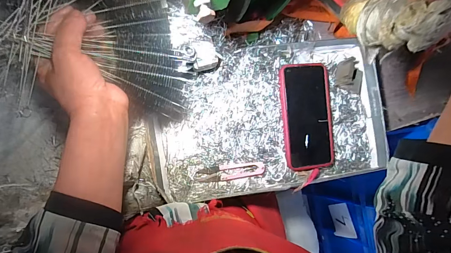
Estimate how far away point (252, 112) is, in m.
0.406
